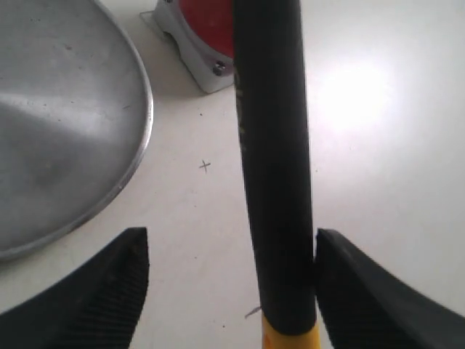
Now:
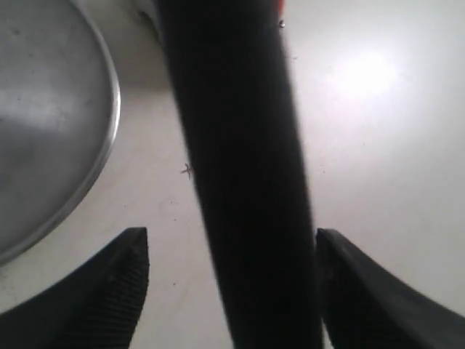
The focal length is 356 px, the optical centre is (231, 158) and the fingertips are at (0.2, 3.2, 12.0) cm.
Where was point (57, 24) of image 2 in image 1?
[101, 41]
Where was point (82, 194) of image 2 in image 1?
[122, 185]
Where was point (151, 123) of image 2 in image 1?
[176, 125]
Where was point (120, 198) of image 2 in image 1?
[152, 187]
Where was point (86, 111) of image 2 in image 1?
[126, 114]
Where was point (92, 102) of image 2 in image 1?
[131, 106]
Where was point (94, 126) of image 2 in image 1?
[134, 126]
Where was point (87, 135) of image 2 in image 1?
[128, 134]
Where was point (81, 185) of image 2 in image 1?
[123, 177]
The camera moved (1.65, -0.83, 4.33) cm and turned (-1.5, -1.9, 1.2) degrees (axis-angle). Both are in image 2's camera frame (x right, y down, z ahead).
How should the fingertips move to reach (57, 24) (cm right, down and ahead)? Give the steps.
Same point in image 1: (101, 41)
Lens distortion: small
Without the rotation = (101, 41) rotated by (1.5, 1.9, -1.2) degrees = (111, 35)
Shift in x = 111 − 57 = 54 px
Pixels from centre = 111 − 231 = -120 px
Depth = (focal length × move right − pixels from centre × move ahead) / shift = (356 × 1.65 − (-120) × 4.33) / 54 = (587.4 − (-519.6)) / 54 = 1107 / 54 = 20.5 cm
Right of the camera ≈ -9.9 cm
Down from the camera ≈ -7.6 cm
Offset = (right, down, depth) − fingertips = (-9.9, -7.6, 20.5) − (0.2, 3.2, 12.0) = (-10.1, -10.8, 8.5) cm
Between the fingers? no
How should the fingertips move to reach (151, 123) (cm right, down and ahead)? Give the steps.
Same point in image 1: (176, 125)
Lens distortion: small
Without the rotation = (176, 125) rotated by (1.5, 1.9, -1.2) degrees = (187, 117)
Shift in x = 187 − 151 = 36 px
Pixels from centre = 187 − 231 = -44 px
Depth = (focal length × move right − pixels from centre × move ahead) / shift = (356 × 1.65 − (-44) × 4.33) / 36 = (587.4 − (-190.52)) / 36 = 777.92 / 36 = 21.6 cm
Right of the camera = (x − centre x) × depth / focal length = (151 − 231) × 21.6 / 356 = -4.9 cm
Down from the camera = (y − centre y) × depth / focal length = (123 − 158) × 21.6 / 356 = -2.1 cm
Offset = (right, down, depth) − fingertips = (-4.9, -2.1, 21.6) − (0.2, 3.2, 12.0) = (-5.1, -5.3, 9.6) cm
Between the fingers? no
